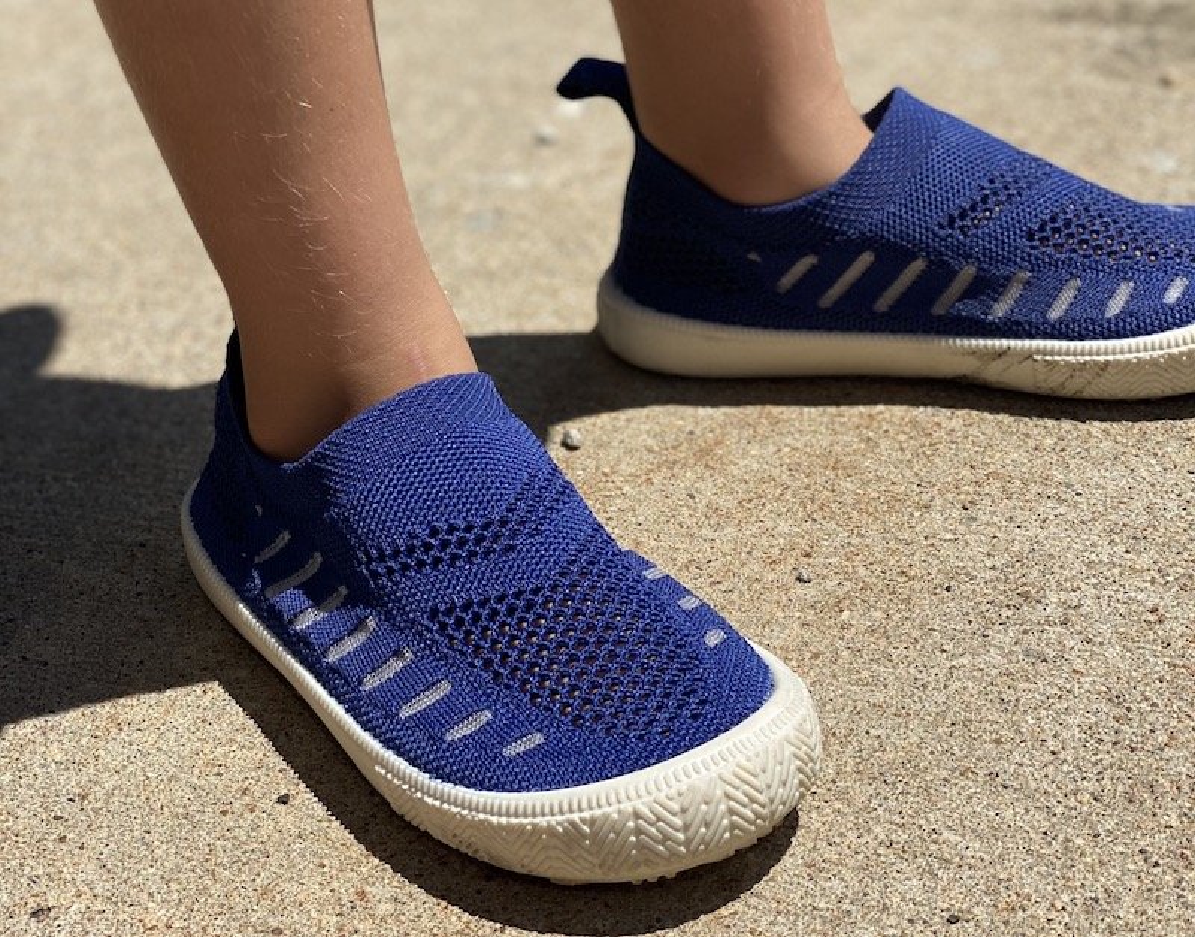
<question>Estimate the real-world distance between the blue knit slip-on shoe at (496, 640) and the white rubber sole at (586, 815). Round it.</question>
<answer>0.05 m</answer>
<question>How much distance separates the camera from the white rubber sole at (586, 815)? Round it.</question>
<answer>0.51 m</answer>
<question>Let me know the depth of the shoe heel pull tab at (599, 84). Round it.</question>
<answer>0.69 m</answer>
<question>In the actual world, the shoe heel pull tab at (599, 84) is how far from the point at (1116, 307)? Round it.</question>
<answer>0.17 m</answer>
<question>Please report the distance between the lens and the point at (1191, 380). Round it.</question>
<answer>0.65 m</answer>
<question>What distance separates the blue knit slip-on shoe at (496, 640) from the camera? Round it.</question>
<answer>0.54 m</answer>
<question>How far off is the point at (123, 665) from whoever took this picture? Round it.</question>
<answer>0.60 m</answer>
